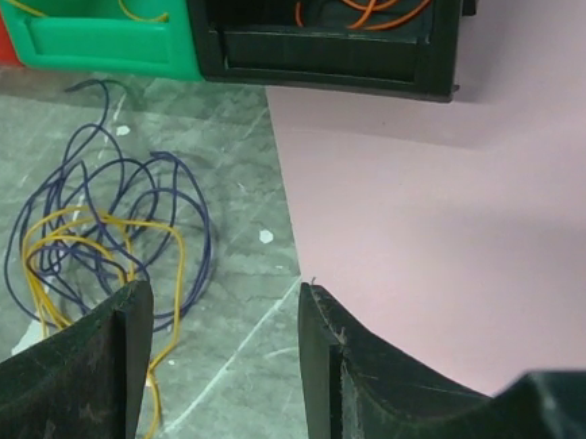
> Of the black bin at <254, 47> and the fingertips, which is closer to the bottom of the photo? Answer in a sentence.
The fingertips are closer to the bottom edge than the black bin at <254, 47>.
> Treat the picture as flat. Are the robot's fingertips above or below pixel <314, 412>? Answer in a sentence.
In the picture, the robot's fingertips are above pixel <314, 412>.
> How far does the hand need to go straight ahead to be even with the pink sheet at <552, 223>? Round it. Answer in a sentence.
Along the tool axis, the pink sheet at <552, 223> sits beyond the tool tip by 0.08 m.
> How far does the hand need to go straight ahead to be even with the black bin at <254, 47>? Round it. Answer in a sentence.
Along the tool axis, the black bin at <254, 47> sits beyond the tool tip by 0.15 m.
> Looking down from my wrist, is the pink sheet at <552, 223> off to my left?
no
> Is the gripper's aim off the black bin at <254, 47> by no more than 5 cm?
yes
